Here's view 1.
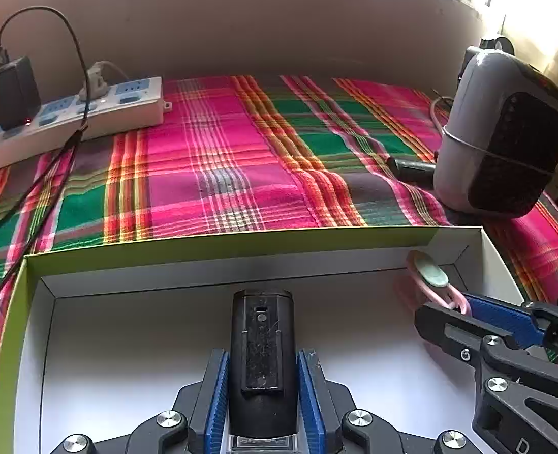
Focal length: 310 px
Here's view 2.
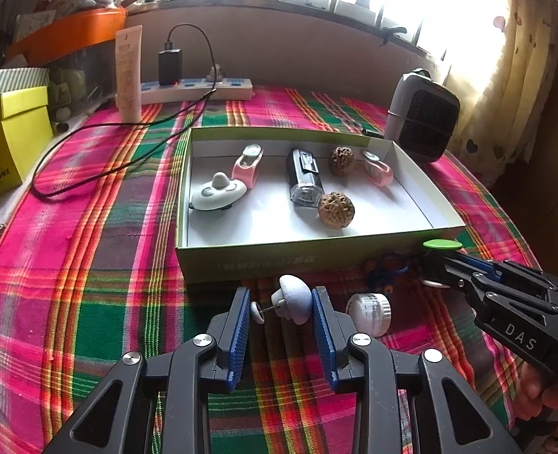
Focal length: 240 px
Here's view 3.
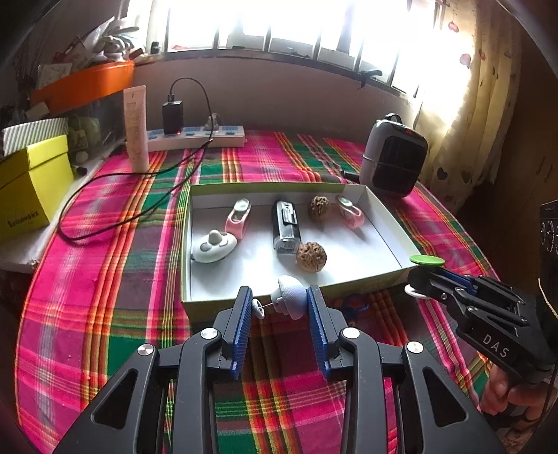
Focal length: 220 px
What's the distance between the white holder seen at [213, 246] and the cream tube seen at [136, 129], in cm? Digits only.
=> 24.1
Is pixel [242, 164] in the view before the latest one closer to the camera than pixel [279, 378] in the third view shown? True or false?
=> False
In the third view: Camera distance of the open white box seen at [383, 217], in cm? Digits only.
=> 26.1
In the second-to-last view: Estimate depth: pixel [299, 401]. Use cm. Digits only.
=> 10.4
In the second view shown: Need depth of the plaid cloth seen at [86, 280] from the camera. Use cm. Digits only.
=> 12.5
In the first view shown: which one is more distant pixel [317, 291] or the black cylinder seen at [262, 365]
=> pixel [317, 291]
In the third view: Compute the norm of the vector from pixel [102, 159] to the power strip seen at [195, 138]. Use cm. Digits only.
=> 22.5
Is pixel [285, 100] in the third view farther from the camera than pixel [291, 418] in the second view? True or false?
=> True
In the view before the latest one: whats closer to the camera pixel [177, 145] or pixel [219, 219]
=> pixel [219, 219]
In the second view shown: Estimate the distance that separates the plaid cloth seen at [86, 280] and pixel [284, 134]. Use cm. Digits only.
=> 22.1
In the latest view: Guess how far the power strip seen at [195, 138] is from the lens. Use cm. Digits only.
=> 36.5
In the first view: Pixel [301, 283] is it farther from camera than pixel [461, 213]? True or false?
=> False
